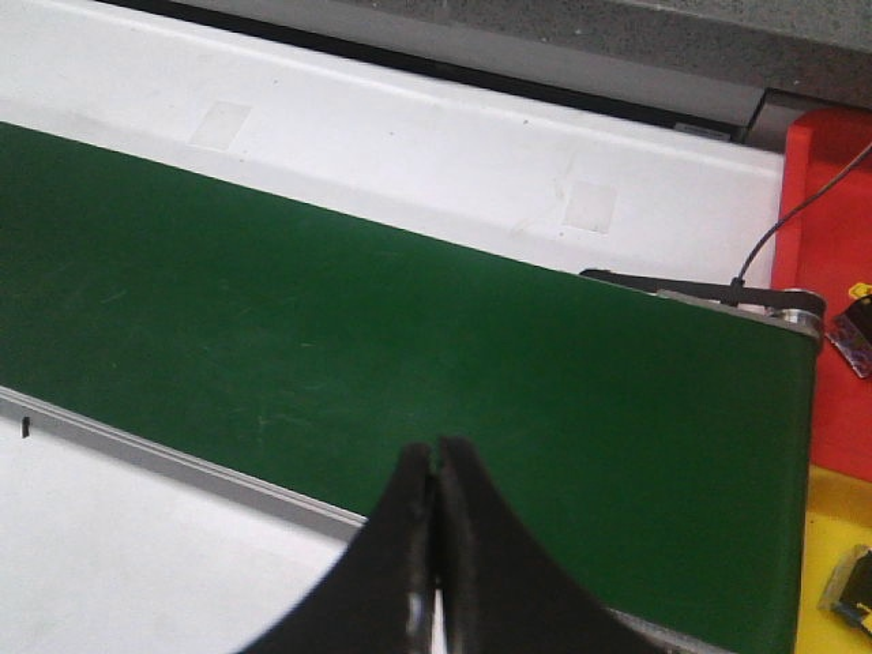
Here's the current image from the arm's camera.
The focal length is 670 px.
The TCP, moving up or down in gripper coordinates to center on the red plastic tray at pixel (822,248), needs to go 1.6 inches down.
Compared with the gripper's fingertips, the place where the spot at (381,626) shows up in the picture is lower.
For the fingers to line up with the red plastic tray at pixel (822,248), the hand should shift 9.4 inches to the right.
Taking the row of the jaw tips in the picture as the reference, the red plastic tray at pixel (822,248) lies above it.
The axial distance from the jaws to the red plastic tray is 12.3 inches.
